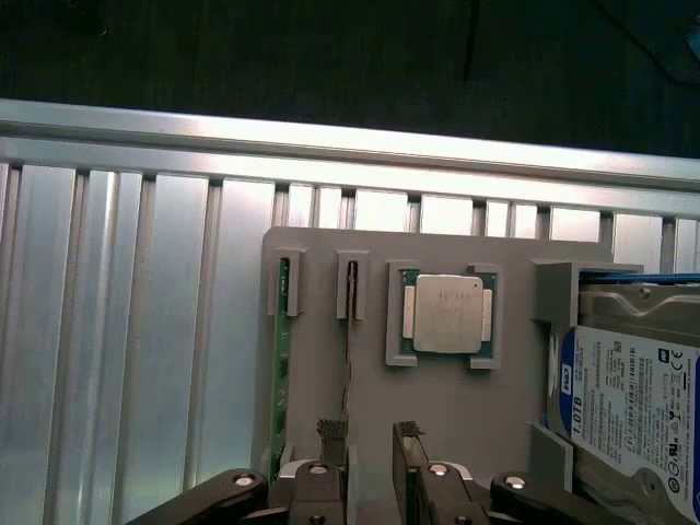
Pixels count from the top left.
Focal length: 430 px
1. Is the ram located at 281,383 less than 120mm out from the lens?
No
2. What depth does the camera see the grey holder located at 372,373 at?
The grey holder located at 372,373 lies at roughly 247mm from the camera.
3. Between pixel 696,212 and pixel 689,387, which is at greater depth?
Of the pair pixel 696,212 and pixel 689,387, the one farther out is pixel 696,212.
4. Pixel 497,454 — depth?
The range from the camera to pixel 497,454 is 249mm.
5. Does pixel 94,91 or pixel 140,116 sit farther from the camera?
Looking at pixel 94,91 and pixel 140,116, the one further back is pixel 94,91.
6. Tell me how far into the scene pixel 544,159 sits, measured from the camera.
In camera coordinates, pixel 544,159 has a depth of 263mm.
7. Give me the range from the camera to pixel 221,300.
In this image, the depth of pixel 221,300 is roughly 253mm.
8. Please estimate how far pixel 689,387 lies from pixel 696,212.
The Euclidean distance from pixel 689,387 to pixel 696,212 measures 170mm.
